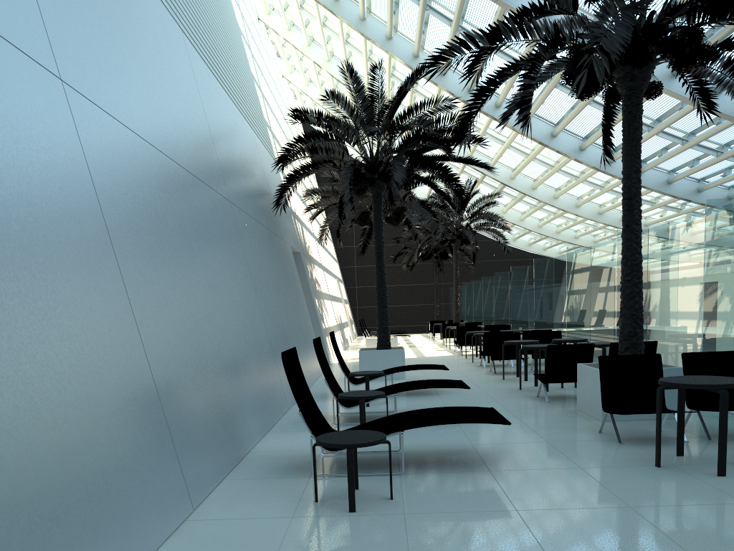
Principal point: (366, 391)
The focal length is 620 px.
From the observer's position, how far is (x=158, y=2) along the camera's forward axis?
26.7 ft

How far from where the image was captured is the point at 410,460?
6.22 m

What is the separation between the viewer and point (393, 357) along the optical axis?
531 inches

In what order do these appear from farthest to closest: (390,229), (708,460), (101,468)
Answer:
1. (390,229)
2. (708,460)
3. (101,468)

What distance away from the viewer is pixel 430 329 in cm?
3221

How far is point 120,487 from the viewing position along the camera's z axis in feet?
12.4

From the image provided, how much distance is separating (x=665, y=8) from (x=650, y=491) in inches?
233

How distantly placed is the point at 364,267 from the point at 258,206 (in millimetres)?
26370

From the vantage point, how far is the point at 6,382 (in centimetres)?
295

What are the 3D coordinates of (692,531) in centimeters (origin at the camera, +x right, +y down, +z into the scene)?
(209, 90, 401)

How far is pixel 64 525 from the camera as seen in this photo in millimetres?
3118

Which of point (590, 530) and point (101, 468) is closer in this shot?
point (101, 468)

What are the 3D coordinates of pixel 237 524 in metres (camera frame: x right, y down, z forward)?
(-0.93, 0.95, 4.49)

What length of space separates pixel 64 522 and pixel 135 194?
3.29 metres

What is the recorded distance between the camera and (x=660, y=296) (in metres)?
9.91

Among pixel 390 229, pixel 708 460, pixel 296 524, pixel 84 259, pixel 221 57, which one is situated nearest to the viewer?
pixel 84 259

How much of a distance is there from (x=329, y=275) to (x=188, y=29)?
17415 millimetres

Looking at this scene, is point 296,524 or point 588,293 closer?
point 296,524

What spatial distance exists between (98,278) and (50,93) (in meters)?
1.29

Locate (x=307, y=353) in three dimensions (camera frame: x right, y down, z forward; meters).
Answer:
(-1.30, -0.84, 13.70)

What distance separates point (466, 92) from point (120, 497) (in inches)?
728

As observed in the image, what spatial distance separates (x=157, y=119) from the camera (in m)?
6.66

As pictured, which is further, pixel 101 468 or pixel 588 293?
pixel 588 293
